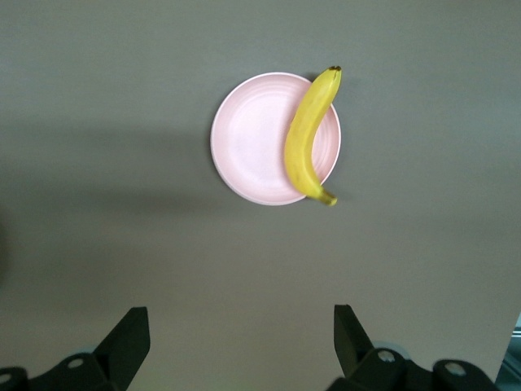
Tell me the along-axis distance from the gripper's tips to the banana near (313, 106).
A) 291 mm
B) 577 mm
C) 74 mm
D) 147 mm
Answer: A
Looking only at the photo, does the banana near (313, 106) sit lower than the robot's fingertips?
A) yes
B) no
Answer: B
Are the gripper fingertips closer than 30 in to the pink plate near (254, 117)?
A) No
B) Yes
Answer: B
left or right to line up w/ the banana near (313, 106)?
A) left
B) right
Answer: B
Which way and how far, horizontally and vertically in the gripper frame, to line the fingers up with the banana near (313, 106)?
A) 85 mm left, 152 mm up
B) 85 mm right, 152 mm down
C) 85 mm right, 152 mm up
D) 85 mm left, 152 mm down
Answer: C
